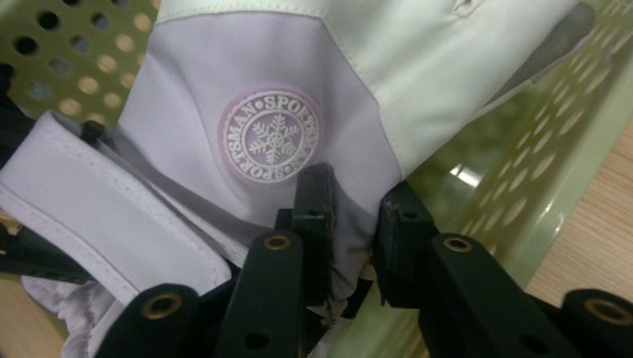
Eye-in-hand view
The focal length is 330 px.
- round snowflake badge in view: yes
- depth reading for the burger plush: can't see any burger plush
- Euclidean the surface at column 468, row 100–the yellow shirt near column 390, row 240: no yellow shirt in this image
